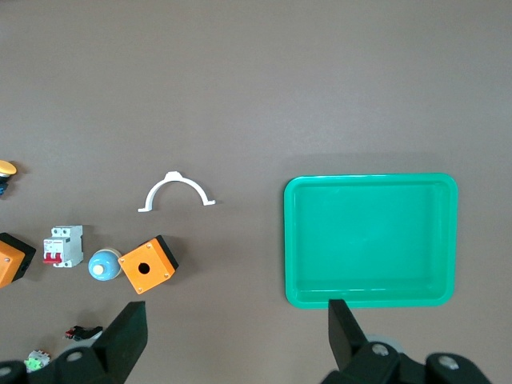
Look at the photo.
Camera-to-green tray seen at column 370, row 239 range?
A) 62.2 cm
B) 123.7 cm
A
Please work out how wide the green tray seen at column 370, row 239 is.
A) 91.0 cm
B) 32.5 cm
C) 54.4 cm
D) 19.4 cm
B
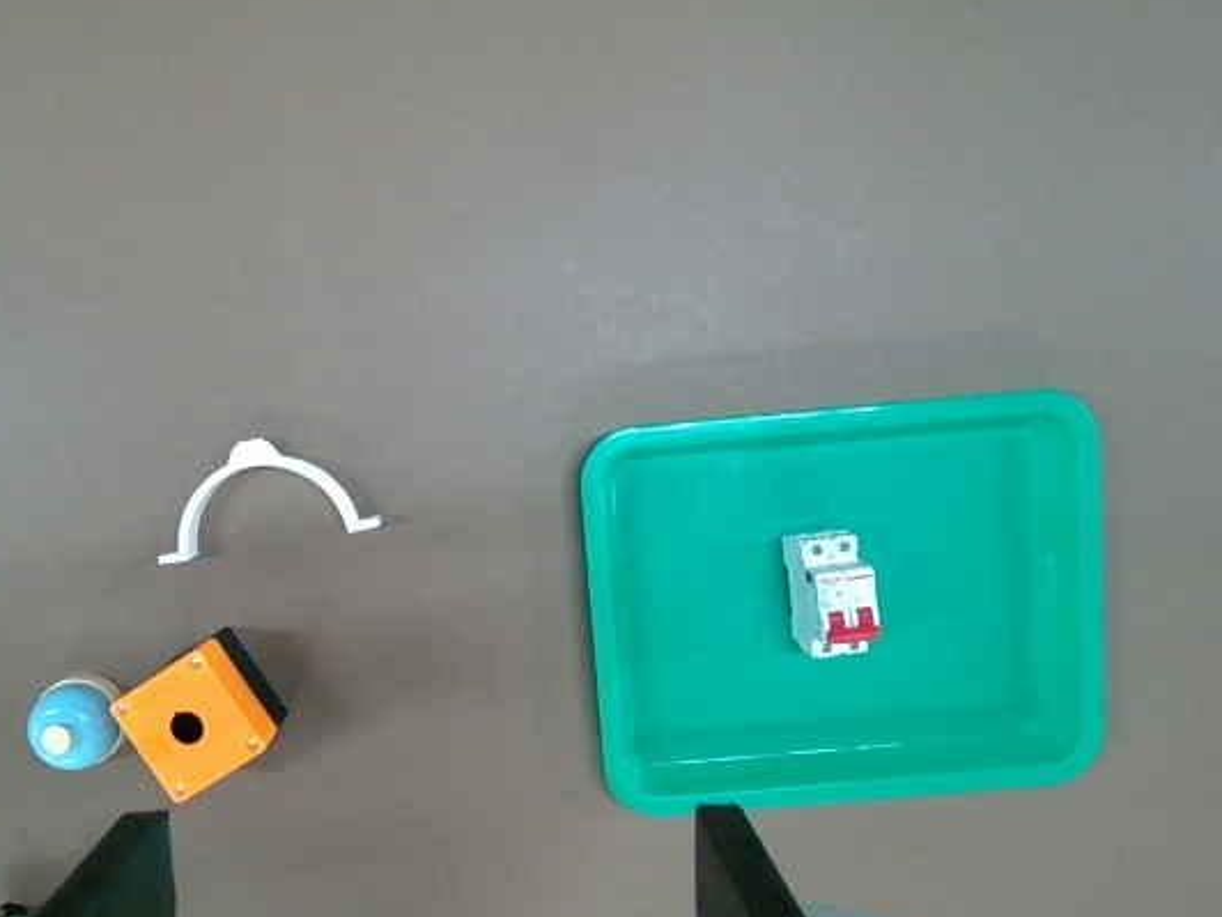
Camera-to-orange box seen at column 203, row 715 range?
A) 56.1 cm
B) 32.3 cm
A
Please work out how wide the orange box seen at column 203, row 715 is.
A) 9.0 cm
B) 2.0 cm
C) 5.5 cm
D) 3.3 cm
A
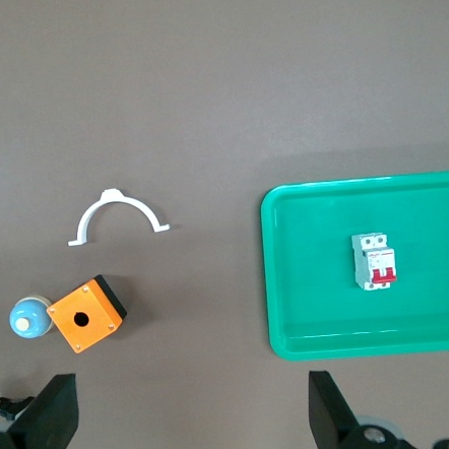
Camera-to-orange box seen at column 90, row 313 range?
A) 21.0 cm
B) 13.0 cm
C) 54.8 cm
D) 33.9 cm
C
